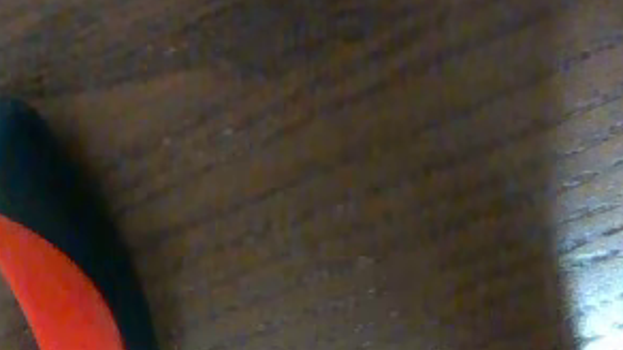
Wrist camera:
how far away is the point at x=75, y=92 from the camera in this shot 82 mm
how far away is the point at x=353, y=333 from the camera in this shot 89 mm
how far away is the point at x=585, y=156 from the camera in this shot 84 mm
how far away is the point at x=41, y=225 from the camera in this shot 78 mm
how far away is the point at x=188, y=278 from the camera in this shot 87 mm
